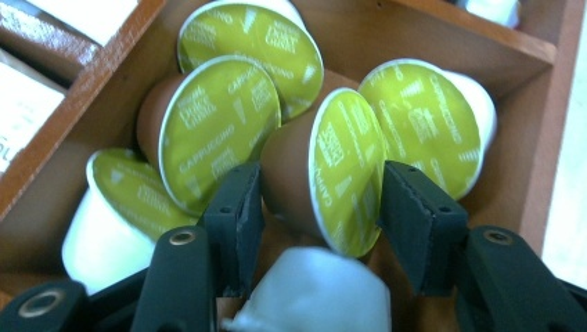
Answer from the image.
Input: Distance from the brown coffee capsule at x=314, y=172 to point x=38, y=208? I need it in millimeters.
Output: 72
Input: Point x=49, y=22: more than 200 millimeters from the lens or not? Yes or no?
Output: no
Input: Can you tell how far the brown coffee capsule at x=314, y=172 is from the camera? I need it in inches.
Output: 3
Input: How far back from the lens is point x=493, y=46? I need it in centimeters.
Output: 10
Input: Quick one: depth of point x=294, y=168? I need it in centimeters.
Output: 8
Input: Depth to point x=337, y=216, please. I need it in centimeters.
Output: 8
